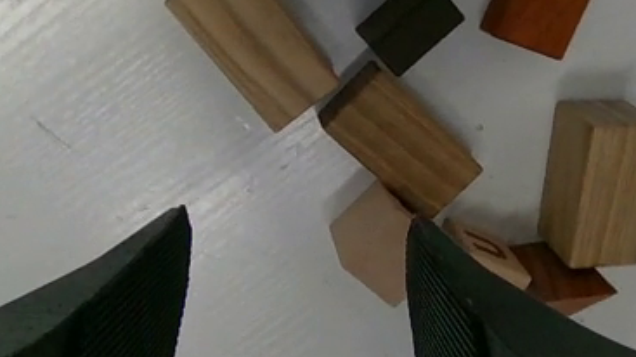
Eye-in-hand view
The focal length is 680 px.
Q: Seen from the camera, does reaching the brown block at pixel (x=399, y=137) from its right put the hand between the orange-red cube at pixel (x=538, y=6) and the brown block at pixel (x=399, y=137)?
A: Yes.
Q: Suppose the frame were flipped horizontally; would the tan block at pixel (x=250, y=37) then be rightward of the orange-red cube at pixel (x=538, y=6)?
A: Yes.
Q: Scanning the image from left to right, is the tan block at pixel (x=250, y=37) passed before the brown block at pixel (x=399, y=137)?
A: Yes.
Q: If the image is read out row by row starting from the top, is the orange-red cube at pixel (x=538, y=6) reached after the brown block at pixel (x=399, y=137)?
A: No.
